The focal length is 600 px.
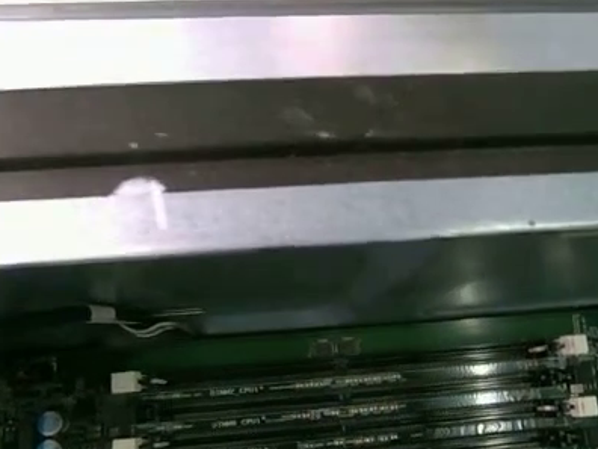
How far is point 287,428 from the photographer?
19.9 cm

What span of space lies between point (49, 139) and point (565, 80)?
0.187ft

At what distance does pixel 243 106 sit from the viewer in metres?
0.065

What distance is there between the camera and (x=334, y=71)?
0.262m

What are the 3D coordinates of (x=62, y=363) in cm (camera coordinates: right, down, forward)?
(-8.1, 4.8, 20.3)

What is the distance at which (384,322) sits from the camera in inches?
8.18

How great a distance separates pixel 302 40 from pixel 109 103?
213mm

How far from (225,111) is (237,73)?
0.656 ft

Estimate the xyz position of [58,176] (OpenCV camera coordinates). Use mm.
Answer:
(-25, -5, 63)

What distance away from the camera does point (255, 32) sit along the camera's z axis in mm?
265

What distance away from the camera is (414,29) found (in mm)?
272

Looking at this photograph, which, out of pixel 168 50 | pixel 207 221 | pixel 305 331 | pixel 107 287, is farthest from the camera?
pixel 168 50

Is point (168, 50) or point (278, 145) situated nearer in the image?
point (278, 145)

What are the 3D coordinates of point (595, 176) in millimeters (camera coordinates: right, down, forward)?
(34, -5, 67)

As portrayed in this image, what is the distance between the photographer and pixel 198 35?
262 millimetres

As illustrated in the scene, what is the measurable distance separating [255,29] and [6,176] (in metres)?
0.217

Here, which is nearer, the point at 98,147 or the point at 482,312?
the point at 98,147

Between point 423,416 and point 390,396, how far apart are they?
1.3 cm

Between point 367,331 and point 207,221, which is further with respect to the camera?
point 367,331

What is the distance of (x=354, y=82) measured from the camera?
0.067 m

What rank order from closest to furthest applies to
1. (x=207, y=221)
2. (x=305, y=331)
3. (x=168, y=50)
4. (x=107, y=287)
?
(x=207, y=221) < (x=107, y=287) < (x=305, y=331) < (x=168, y=50)

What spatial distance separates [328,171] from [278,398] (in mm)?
151

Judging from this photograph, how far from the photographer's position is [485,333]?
0.213 metres
